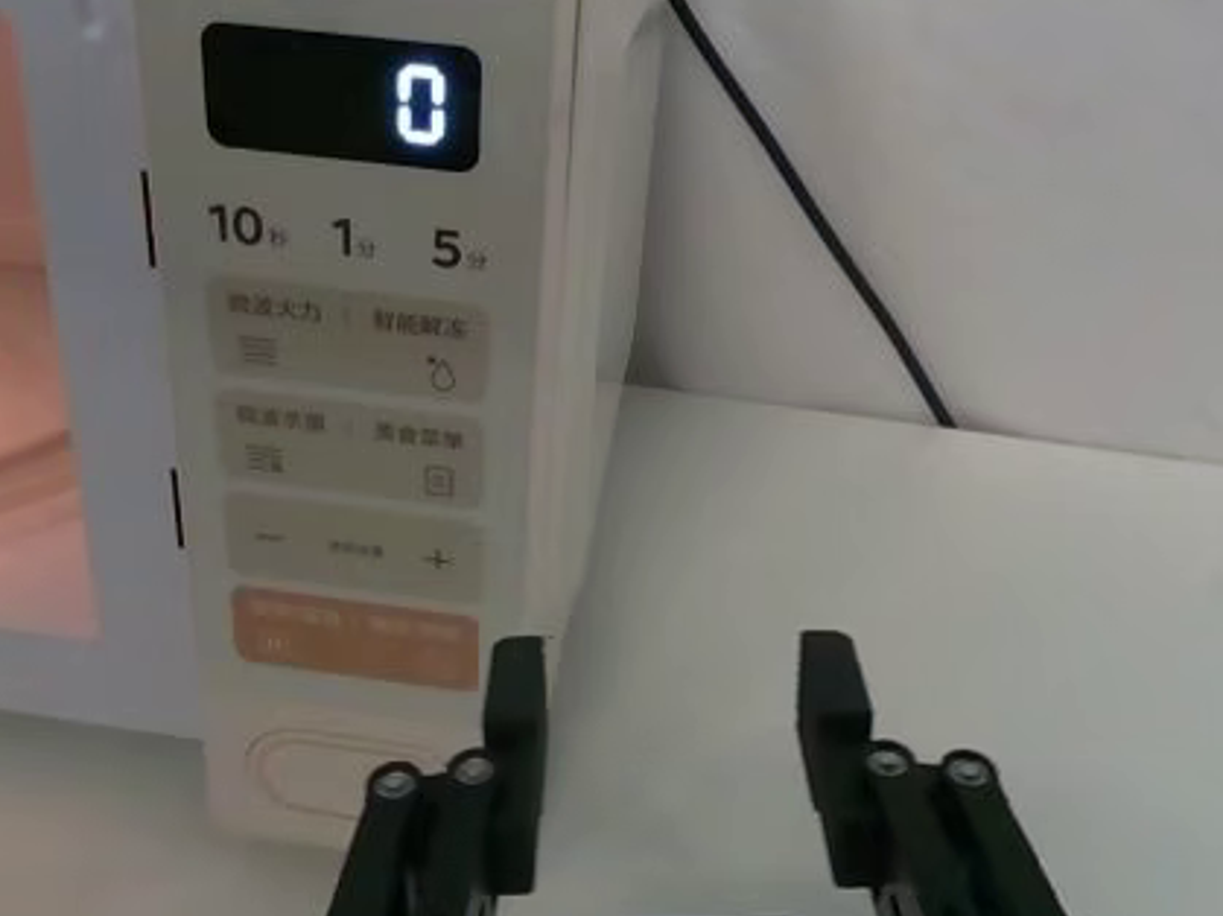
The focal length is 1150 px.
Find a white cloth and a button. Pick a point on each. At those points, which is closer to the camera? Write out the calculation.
White cloth: at (1154, 68), depth ≈ 47.5 cm
Button: at (284, 538), depth ≈ 26.3 cm
Compare the depths: 26.3 < 47.5
Closer to the camera: button
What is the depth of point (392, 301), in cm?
23.5
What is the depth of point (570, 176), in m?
0.226
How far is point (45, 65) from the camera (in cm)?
22.1
